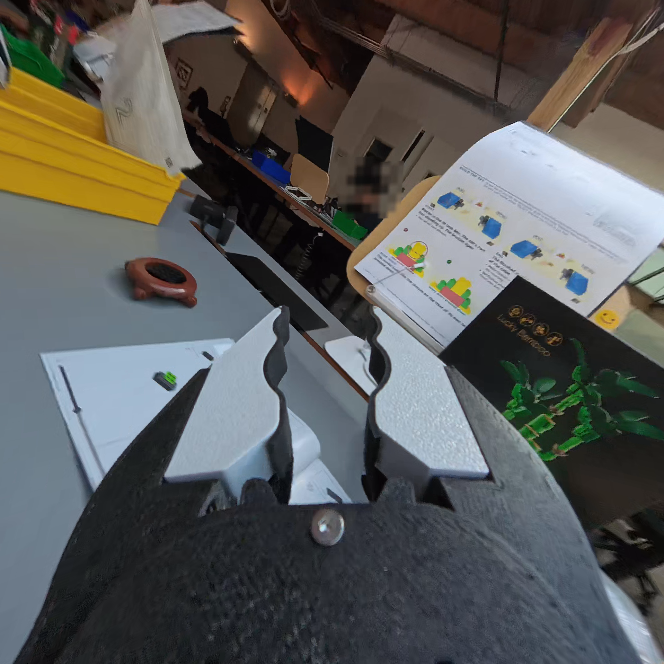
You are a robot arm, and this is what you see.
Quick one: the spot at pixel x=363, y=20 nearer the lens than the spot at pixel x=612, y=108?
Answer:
No.
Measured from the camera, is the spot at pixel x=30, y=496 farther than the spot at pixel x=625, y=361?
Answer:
No.
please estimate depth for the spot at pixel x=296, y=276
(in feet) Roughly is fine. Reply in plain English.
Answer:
The camera is 7 ft from the spot at pixel x=296, y=276.
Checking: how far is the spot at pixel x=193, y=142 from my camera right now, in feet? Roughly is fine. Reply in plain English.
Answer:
About 8 ft.
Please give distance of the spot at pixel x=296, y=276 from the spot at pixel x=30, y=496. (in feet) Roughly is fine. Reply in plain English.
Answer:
6 ft or so.
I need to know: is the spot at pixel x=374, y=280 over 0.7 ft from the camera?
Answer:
Yes.
